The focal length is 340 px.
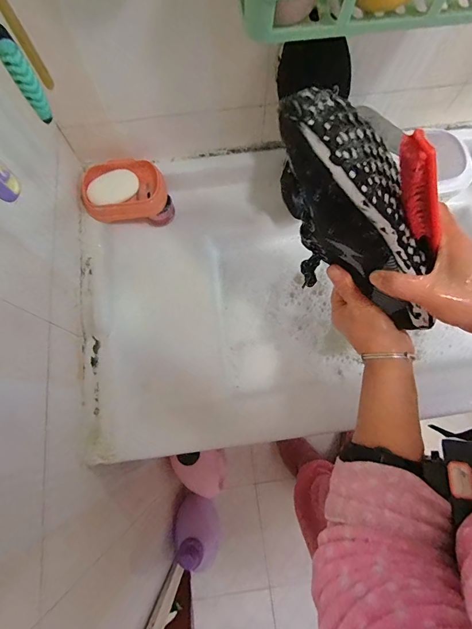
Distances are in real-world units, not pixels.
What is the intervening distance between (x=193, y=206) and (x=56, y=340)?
31.6cm

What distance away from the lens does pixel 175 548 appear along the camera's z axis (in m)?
0.897

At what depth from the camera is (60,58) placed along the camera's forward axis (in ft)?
1.321

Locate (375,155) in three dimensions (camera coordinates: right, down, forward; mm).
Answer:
(111, -127, 273)

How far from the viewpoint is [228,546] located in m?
1.068

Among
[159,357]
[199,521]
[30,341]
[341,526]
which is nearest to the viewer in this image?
[341,526]

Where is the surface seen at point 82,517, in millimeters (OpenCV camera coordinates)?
(-202, 268, 452)

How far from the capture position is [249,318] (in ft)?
1.945

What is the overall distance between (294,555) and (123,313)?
1.032m

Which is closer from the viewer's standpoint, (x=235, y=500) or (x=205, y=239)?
(x=205, y=239)

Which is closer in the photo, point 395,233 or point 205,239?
point 395,233

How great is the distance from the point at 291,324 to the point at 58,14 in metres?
0.491

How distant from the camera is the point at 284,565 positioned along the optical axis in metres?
1.093

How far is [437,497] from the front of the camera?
0.286 m

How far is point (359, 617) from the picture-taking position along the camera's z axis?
0.222m

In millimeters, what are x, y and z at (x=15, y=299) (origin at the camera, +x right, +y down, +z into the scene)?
(-225, -15, 351)

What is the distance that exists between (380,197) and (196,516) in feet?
3.549

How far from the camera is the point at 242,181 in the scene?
588 millimetres

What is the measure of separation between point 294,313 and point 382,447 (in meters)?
0.302

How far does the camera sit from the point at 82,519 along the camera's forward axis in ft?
1.481

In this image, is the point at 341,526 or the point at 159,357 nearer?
the point at 341,526

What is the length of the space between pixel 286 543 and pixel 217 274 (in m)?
0.981

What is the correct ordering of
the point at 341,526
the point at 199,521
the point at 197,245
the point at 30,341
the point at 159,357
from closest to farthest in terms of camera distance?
the point at 341,526, the point at 30,341, the point at 159,357, the point at 197,245, the point at 199,521
